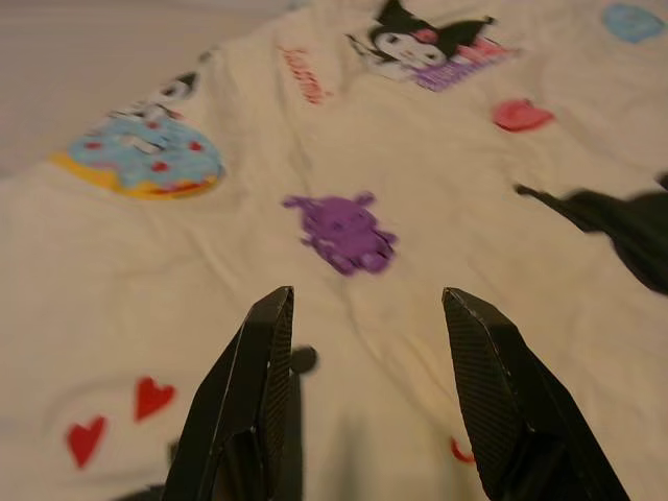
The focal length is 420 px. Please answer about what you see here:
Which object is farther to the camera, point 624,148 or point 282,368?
point 624,148

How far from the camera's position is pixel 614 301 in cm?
28.4

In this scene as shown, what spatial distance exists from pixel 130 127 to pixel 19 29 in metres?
0.62

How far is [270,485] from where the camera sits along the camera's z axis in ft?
0.24

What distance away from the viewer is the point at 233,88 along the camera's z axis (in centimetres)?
49.6

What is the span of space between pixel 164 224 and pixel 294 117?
0.23 meters

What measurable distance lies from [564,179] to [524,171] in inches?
1.45

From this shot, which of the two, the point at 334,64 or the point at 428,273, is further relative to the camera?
the point at 334,64

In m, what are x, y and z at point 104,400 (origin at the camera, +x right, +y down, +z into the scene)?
(-0.124, 0.083, 0.229)

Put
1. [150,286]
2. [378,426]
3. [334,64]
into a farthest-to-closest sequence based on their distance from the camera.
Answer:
[334,64], [150,286], [378,426]

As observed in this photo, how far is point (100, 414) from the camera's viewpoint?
0.22 metres

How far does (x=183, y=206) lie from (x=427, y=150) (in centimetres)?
26.3

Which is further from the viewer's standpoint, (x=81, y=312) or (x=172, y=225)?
(x=172, y=225)

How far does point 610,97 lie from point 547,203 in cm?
24.3

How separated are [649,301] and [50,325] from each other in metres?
0.39

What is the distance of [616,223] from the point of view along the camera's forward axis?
35.3cm

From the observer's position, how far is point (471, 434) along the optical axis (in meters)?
0.09

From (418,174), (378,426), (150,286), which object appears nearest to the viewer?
(378,426)

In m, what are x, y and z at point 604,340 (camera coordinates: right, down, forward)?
(0.166, 0.058, 0.260)

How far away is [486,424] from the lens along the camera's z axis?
8.2cm

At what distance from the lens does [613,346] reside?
257 mm

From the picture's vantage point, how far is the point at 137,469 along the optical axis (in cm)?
21.0

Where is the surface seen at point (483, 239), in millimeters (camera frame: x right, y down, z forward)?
(122, -5, 346)
